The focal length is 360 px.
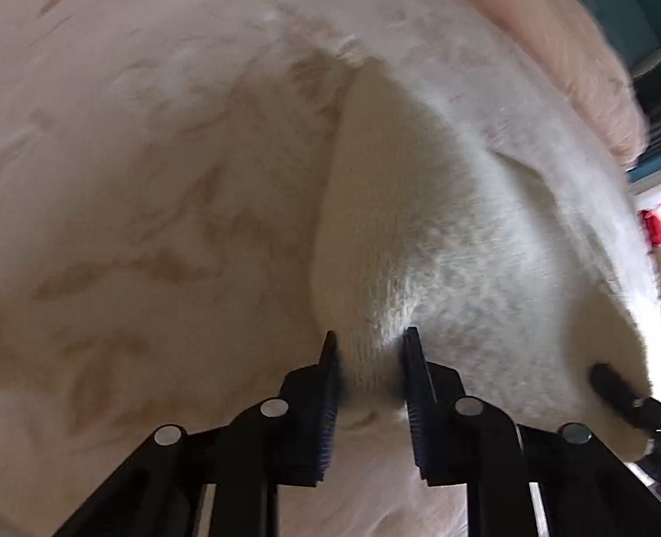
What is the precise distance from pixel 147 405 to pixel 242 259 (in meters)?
0.083

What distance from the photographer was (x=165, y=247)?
151 millimetres

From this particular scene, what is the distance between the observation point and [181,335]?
0.475 feet

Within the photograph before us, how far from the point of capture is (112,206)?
14.0 centimetres

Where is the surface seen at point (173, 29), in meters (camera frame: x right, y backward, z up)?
(-0.110, -0.180, 0.155)

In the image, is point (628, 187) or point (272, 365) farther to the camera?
point (628, 187)

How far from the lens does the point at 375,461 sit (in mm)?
176

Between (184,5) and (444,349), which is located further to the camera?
(184,5)

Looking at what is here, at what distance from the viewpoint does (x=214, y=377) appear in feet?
0.483

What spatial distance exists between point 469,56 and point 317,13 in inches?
11.59

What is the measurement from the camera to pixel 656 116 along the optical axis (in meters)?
1.246

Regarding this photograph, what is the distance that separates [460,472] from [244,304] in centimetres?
12.6

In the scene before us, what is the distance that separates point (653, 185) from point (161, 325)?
2183mm

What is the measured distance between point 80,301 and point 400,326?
13.3cm

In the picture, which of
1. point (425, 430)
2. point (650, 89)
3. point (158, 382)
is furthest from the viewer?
point (650, 89)

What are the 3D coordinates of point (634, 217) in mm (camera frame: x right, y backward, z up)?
(1073, -915, 170)

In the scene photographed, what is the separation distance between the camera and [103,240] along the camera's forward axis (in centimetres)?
13.4

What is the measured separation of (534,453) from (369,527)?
0.148 metres

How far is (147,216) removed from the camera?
14.9 cm

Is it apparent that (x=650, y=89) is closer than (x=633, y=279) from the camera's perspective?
No

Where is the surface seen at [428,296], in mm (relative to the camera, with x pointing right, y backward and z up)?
(42, -147, -12)

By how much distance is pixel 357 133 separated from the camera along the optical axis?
200 mm

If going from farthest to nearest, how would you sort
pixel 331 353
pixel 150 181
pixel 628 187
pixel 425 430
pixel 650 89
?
pixel 650 89 > pixel 628 187 > pixel 150 181 > pixel 331 353 > pixel 425 430
